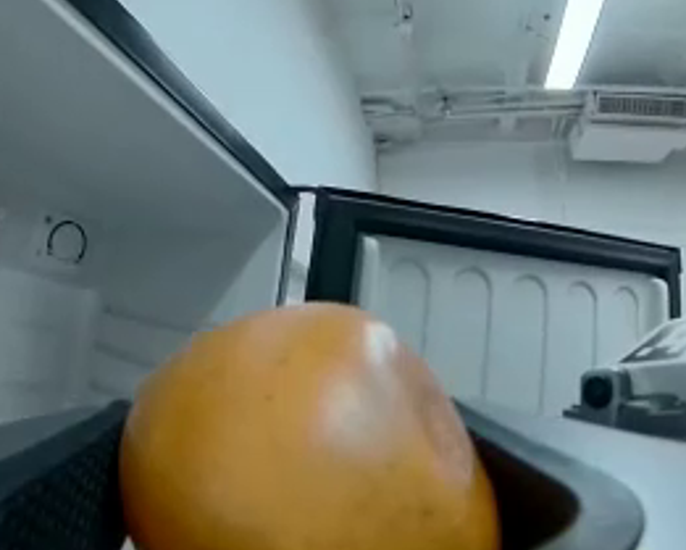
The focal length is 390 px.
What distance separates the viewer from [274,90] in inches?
59.59

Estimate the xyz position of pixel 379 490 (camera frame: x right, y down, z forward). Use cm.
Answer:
(0.8, 4.3, 7.7)

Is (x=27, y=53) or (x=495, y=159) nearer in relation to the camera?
(x=27, y=53)

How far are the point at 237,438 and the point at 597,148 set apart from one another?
3.730m

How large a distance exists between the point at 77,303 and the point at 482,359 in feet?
1.304

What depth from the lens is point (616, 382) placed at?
198 millimetres

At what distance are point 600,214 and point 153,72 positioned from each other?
3.861 metres

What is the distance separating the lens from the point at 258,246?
34.7 cm

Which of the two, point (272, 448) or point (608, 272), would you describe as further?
point (608, 272)

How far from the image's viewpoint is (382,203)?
0.349 meters

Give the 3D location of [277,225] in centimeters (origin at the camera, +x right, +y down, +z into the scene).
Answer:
(-5.8, -4.4, 34.9)

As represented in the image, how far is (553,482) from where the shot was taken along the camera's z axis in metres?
0.073

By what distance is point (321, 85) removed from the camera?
2.071 meters

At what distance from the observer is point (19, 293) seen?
11.53 inches

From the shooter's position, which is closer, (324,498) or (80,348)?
(324,498)

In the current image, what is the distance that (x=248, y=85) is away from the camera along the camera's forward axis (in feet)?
4.288

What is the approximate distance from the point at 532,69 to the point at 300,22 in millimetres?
1965
